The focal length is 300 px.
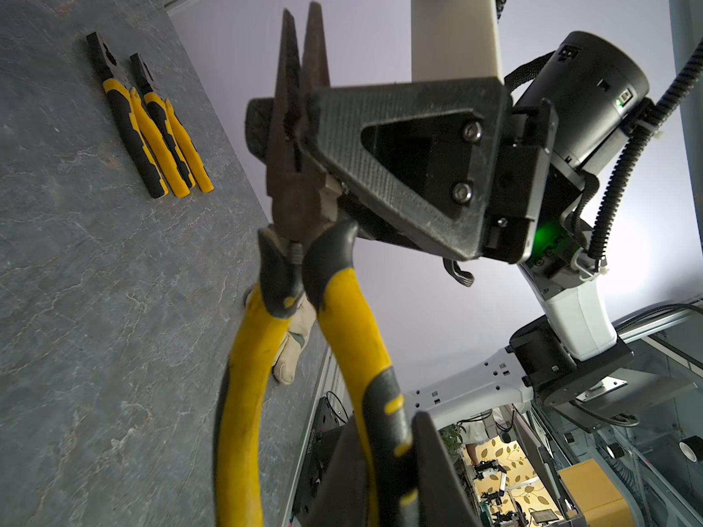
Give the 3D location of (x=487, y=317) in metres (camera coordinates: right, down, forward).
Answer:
(0.344, 0.128, 0.729)

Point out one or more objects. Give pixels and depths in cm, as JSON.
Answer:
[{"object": "yellow pliers", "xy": [346, 328], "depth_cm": 7.5}]

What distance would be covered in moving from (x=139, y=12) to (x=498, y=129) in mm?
623

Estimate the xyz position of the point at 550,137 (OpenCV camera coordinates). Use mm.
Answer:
(72, -43, 102)

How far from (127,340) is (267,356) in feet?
0.815

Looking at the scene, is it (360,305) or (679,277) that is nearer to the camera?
(360,305)

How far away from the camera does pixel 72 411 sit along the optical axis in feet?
0.727

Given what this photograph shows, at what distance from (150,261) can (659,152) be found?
36.46 inches

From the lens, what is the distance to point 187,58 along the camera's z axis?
580 millimetres

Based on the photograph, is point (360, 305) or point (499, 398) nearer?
point (360, 305)

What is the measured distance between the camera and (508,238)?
11.1cm

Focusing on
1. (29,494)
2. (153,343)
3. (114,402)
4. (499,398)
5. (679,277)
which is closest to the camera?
(29,494)

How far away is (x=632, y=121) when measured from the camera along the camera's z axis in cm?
15.0

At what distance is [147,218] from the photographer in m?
0.346

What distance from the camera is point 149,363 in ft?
0.934

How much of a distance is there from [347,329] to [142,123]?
1.362ft

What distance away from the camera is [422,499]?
0.057 metres

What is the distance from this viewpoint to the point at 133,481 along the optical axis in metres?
0.238
